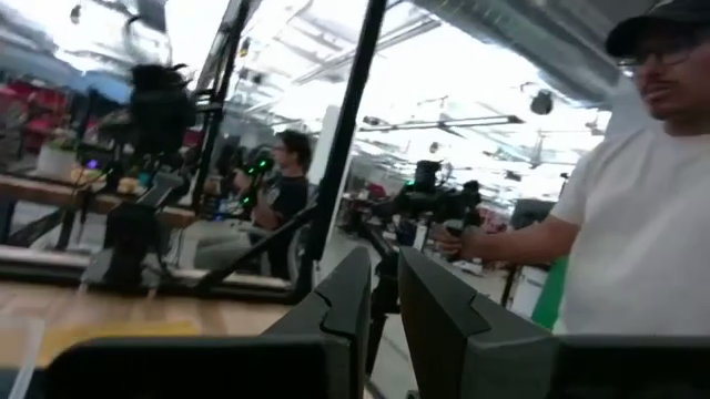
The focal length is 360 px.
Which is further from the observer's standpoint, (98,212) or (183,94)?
(98,212)

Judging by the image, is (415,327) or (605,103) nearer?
(415,327)

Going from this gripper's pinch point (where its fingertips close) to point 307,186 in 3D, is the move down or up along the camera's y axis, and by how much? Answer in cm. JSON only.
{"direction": "up", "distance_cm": 11.2}

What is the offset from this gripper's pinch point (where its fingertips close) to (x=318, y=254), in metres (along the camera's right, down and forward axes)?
(-0.098, 0.099, 0.710)

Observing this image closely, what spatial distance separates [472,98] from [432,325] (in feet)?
16.11

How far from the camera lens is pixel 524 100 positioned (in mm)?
4376

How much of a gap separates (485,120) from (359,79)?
13.982 feet

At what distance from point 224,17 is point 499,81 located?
3.02 metres

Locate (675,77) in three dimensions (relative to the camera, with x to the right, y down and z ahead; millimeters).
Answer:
(475, -188, 532)

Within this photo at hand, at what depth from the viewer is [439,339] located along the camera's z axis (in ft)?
0.23

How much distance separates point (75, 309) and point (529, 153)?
505.6 centimetres

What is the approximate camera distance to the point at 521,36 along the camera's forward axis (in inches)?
121.17

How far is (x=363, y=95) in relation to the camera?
80.4 cm

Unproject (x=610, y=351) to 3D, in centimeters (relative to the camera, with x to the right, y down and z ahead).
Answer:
(2.5, 1.5, 3.5)

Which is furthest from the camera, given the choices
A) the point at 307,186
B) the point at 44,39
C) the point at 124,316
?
the point at 44,39

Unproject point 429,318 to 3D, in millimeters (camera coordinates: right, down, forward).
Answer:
(15, 25, 76)

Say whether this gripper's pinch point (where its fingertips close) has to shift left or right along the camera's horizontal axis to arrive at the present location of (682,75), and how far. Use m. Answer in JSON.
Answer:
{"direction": "right", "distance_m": 0.471}

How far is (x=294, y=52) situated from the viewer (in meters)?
4.56

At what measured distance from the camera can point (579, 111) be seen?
162.68 inches

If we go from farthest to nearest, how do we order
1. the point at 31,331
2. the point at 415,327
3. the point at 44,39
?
the point at 44,39, the point at 31,331, the point at 415,327

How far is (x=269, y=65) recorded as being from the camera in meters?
4.58

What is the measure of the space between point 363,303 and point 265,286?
2.628 ft

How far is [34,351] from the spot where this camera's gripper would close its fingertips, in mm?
357

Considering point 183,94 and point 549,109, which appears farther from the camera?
point 549,109

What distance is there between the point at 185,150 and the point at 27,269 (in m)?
0.34

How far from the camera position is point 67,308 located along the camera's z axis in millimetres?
547

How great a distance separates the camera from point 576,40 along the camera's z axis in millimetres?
3037
